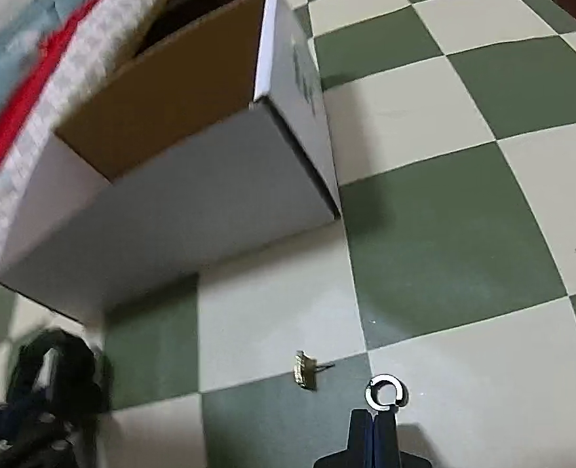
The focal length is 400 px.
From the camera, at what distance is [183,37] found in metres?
0.213

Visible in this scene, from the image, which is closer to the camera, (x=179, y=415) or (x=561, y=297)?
(x=561, y=297)

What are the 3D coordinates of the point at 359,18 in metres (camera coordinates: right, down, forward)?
(0.044, -0.166, 0.272)

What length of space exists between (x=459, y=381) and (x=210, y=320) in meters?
0.111

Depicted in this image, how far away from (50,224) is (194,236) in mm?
125

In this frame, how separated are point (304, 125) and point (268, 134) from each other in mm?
25

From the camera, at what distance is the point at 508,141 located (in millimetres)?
159

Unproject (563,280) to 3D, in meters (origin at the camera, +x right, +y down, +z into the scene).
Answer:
(0.095, 0.013, 0.117)

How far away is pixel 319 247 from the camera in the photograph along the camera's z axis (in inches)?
6.76

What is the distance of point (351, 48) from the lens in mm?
249

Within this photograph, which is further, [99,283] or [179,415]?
[99,283]

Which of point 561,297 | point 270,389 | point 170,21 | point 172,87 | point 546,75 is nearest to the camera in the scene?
point 561,297

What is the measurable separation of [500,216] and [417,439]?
0.295ft

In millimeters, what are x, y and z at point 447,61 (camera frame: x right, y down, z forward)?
(84, -103, 205)

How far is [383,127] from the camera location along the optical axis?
194 mm

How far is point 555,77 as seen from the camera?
16.8cm

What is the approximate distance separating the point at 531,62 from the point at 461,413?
187mm

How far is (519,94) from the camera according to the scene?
171 mm

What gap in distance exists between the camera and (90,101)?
23.6 centimetres

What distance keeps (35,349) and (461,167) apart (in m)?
0.223

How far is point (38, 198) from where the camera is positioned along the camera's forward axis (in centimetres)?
22.4

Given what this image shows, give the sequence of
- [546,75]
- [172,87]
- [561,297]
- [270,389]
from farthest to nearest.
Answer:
1. [172,87]
2. [546,75]
3. [270,389]
4. [561,297]

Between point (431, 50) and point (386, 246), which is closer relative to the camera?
point (386, 246)
